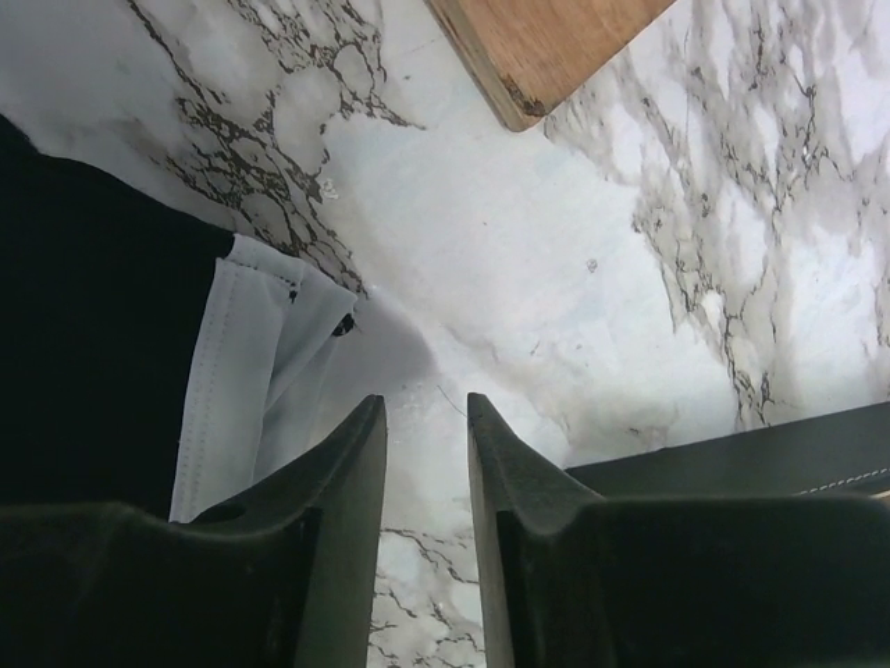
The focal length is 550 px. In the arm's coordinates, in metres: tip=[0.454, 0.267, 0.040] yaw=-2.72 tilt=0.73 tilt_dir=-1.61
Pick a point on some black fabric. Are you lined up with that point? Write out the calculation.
Black fabric: at (106, 270)
Where the gripper would land if lowered vertically: (403, 387)
Error right in the picture ≈ -0.072 m
Error up in the picture ≈ 0.041 m
Picture right, in the arm's axes = (cos(yaw), sin(yaw)) = (cos(-2.72), sin(-2.72)) = (-0.912, -0.409)
Picture up, in the arm's axes = (-sin(yaw), cos(yaw)) = (0.409, -0.912)
Move = error right × picture right + error up × picture up = -0.072 × (-0.912, -0.409) + 0.041 × (0.409, -0.912) = (0.082, -0.008) m
Goal = tip + move = (0.454, 0.267) + (0.082, -0.008) = (0.536, 0.259) m
Distance to move = √(0.082² + (-0.008)²) = 0.082 m
Lined up (within 0.02 m)? 0.082 ≥ 0.02, so no
